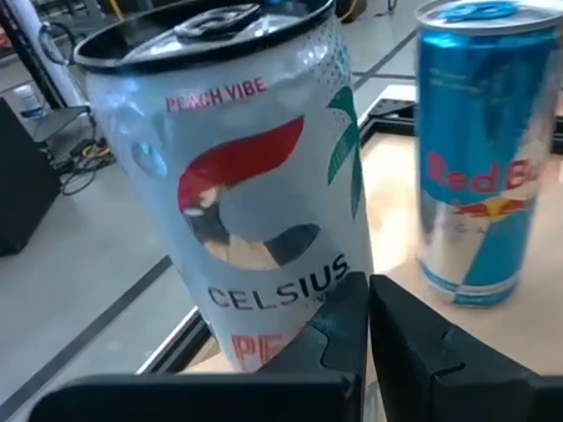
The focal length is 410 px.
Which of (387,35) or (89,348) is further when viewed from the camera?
(387,35)

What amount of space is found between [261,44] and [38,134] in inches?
127.20

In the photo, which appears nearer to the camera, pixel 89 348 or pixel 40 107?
pixel 89 348

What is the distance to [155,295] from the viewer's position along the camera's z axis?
166.7cm

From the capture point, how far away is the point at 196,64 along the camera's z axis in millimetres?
72

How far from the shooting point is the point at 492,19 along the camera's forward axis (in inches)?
4.90

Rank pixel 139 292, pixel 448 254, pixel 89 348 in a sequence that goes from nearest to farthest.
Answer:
pixel 448 254 → pixel 89 348 → pixel 139 292

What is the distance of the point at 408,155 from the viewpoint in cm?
57.0

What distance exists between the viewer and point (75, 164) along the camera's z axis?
8.894 feet

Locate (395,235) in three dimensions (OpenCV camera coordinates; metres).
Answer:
(0.131, 0.028, 0.453)

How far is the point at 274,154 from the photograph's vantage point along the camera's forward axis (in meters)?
0.082

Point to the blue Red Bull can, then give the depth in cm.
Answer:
(482, 147), 13.9 cm

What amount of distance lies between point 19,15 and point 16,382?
7.703ft

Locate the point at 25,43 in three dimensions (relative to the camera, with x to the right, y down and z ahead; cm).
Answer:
(-165.6, -109.7, 286.6)

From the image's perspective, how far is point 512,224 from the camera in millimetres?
160

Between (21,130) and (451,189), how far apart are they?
2.580 meters

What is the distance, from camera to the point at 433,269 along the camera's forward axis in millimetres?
193

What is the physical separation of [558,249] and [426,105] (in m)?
0.135
